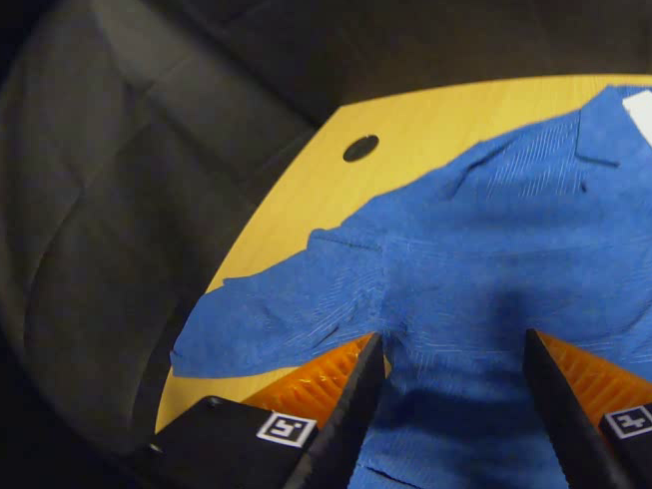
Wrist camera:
Checking the spot at pixel x=580, y=447 against the spot at pixel x=593, y=230, the farther from the camera turns out to be the spot at pixel x=593, y=230.
The 3D distance between the blue collared jacket near x=598, y=251 and the spot at pixel x=580, y=447 comes to 161 millimetres.
The spot at pixel x=589, y=6 and the spot at pixel x=613, y=148 are 199 millimetres apart.
The estimated distance from the spot at pixel x=530, y=60 to the spot at pixel x=489, y=421 is 429 millimetres.
Straight-line distance, the spot at pixel x=592, y=299 to the spot at pixel x=593, y=230: 61 millimetres.
Comparing the spot at pixel x=530, y=60 with the blue collared jacket near x=598, y=251, the object at greater depth is the spot at pixel x=530, y=60.
Along the camera's viewing axis, the spot at pixel x=613, y=148 is 172 millimetres out.
In this image, the depth of the spot at pixel x=592, y=299 is roughly 138 millimetres.
